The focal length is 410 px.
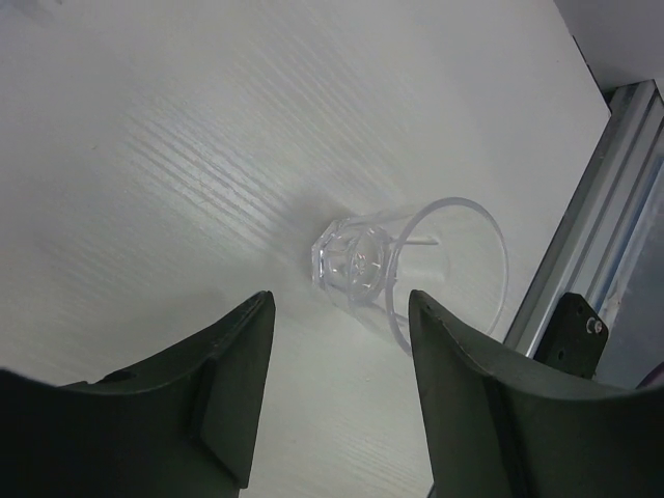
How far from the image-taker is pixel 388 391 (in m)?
0.233

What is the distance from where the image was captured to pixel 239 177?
17.7cm

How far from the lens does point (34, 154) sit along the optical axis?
5.44 inches

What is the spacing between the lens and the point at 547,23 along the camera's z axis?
11.03 inches

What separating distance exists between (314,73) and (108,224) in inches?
4.44

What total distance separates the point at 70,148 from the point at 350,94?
0.408 feet

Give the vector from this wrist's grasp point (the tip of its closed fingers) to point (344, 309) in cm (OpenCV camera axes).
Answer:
(0.3, 1.2, 6.2)

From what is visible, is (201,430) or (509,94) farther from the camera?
(509,94)

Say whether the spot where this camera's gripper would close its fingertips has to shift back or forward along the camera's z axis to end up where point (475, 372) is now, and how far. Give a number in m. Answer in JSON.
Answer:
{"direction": "back", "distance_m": 0.075}

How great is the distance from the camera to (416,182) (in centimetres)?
22.9

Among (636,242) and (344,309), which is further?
(636,242)

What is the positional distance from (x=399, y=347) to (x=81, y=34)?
203mm

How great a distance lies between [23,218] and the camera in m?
0.138

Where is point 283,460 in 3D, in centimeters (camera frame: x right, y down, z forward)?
(-2.7, 10.5, 20.1)

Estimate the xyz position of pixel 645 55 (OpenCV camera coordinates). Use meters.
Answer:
(0.269, -0.169, 0.350)

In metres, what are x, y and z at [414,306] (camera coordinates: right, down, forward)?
(0.025, 0.019, 0.134)

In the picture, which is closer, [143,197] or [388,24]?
[143,197]

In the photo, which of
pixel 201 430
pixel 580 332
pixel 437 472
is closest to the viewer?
pixel 201 430

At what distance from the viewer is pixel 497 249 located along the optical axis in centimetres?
27.3

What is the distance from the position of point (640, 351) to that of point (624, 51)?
0.283 m

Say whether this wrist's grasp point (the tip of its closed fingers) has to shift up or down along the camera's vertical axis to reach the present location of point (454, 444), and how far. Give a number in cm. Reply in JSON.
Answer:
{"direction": "down", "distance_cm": 2.2}

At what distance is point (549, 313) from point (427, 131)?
0.580ft

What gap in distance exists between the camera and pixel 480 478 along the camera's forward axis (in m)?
0.073

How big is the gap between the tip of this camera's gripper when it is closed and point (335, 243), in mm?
59

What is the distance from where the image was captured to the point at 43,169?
0.140 m

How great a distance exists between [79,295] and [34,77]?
0.252 feet

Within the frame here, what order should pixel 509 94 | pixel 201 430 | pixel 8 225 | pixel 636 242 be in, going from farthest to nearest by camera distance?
pixel 636 242, pixel 509 94, pixel 8 225, pixel 201 430
